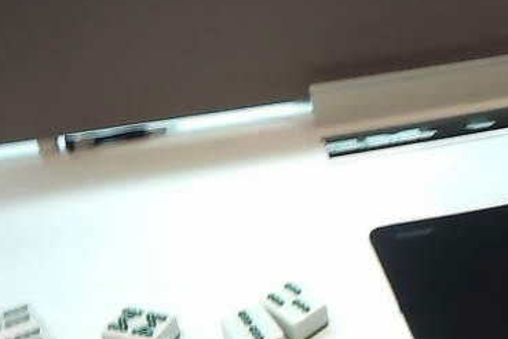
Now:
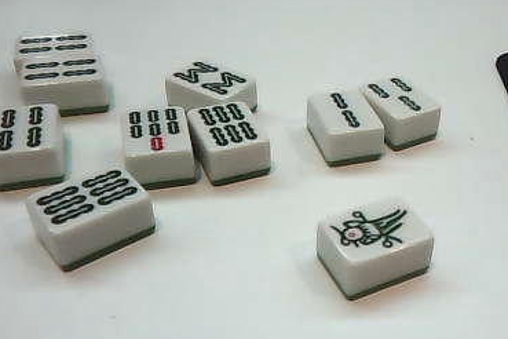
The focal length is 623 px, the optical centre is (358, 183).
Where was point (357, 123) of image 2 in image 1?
[261, 336]
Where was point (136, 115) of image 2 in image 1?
out of view
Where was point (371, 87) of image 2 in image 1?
[269, 298]
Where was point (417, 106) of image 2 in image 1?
[307, 307]
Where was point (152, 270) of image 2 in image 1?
out of view
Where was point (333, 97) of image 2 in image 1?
[240, 316]
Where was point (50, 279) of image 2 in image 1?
out of view
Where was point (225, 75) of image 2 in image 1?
[149, 315]
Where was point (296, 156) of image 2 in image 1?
out of view
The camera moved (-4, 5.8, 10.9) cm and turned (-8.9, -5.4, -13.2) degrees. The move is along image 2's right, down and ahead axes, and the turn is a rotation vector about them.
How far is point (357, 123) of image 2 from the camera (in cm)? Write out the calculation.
Match in image 1: (261, 336)
Lens distortion: small
With the camera's turn undone = (261, 336) rotated by (8.9, 5.4, 13.2) degrees = (301, 218)
Parallax in y = 218 - 123 = 95 px
Pixels from centre = 218 - 183 = 35 px
Depth = (focal length * move down - pixels from centre * move ahead) / parallax = (623 * 5.8 - 35 * 10.9) / 95 = (3613.4 - 381.5) / 95 = 3231.9 / 95 = 34.0 cm
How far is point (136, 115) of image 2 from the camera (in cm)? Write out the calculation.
Match in image 1: out of view, so can't triangulate
Depth ≈ 34.0 cm
